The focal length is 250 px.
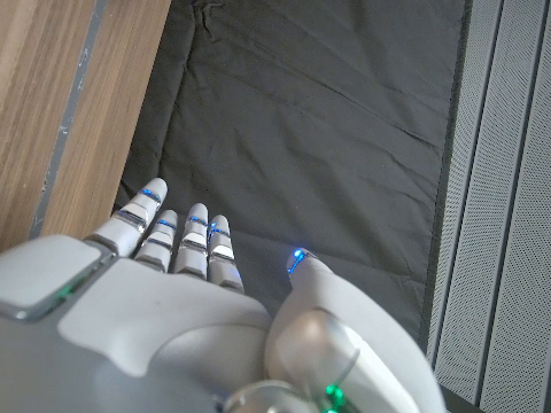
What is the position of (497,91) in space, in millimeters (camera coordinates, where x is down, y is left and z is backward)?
(-525, -1078, -1456)

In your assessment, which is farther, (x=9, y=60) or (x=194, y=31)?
(x=194, y=31)

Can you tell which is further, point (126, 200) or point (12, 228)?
point (126, 200)

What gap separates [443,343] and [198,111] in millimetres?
1483

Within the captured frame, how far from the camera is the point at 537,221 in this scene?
1.217 meters

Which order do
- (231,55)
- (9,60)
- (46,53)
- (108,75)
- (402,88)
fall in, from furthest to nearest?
(402,88) > (231,55) > (108,75) > (46,53) > (9,60)

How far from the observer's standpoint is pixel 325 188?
0.627 meters

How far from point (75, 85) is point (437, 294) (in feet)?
5.357

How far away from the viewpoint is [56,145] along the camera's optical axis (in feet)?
0.615

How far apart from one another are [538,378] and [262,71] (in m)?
1.414

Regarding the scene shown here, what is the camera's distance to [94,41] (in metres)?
0.211

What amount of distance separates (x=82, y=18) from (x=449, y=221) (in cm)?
163.4

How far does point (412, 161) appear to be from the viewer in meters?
0.753

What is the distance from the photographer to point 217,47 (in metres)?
0.546

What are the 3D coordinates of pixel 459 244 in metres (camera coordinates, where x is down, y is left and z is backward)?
(0.178, -0.886, -1.398)

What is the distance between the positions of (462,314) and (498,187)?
570 millimetres

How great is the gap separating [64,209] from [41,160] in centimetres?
7.9

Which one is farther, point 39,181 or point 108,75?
point 108,75

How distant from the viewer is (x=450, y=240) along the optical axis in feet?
4.716

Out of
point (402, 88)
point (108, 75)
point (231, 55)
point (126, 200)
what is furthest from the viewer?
point (402, 88)

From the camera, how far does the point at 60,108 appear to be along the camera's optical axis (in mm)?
180

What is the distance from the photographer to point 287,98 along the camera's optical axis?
0.606 meters

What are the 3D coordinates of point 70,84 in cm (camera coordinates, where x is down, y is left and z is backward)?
(-9.3, 16.8, -18.8)
